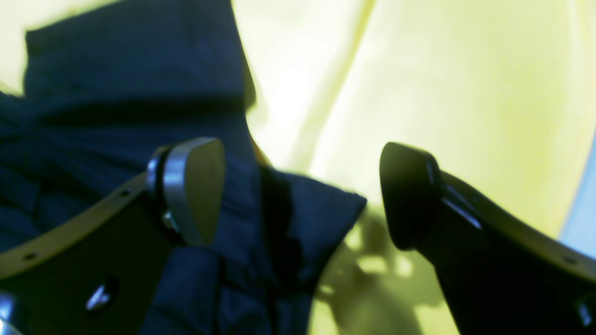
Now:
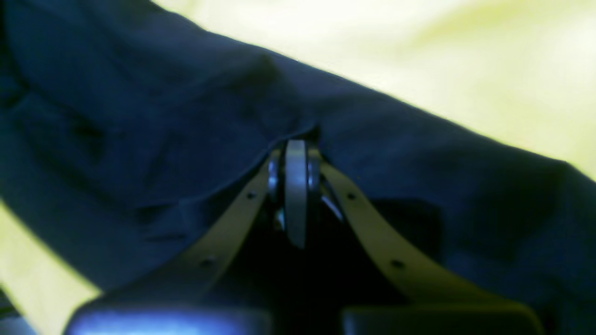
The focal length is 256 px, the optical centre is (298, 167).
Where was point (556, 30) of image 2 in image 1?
[274, 81]
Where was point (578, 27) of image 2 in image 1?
[286, 77]
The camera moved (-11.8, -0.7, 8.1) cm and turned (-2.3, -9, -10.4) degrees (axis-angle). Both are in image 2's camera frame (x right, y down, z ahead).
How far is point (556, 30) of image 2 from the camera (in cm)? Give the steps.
In image 1: (274, 81)
Lens distortion: too large to triangulate
Depth by eye ≈ 14.2 cm
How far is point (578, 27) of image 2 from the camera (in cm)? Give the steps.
In image 1: (286, 77)
Lens distortion: too large to triangulate
Depth by eye ≈ 14.0 cm
